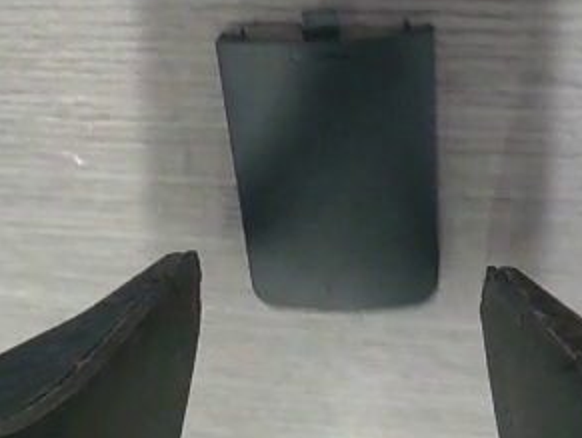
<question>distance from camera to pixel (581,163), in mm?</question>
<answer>Approx. 140mm</answer>
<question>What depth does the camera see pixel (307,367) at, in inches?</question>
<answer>Approx. 6.9in</answer>
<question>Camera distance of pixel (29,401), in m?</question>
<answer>Approx. 0.084m</answer>
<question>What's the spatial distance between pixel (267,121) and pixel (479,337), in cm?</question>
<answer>Approx. 6.4cm</answer>
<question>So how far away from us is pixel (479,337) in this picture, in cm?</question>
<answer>Approx. 16.3cm</answer>
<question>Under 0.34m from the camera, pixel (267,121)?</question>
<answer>Yes</answer>
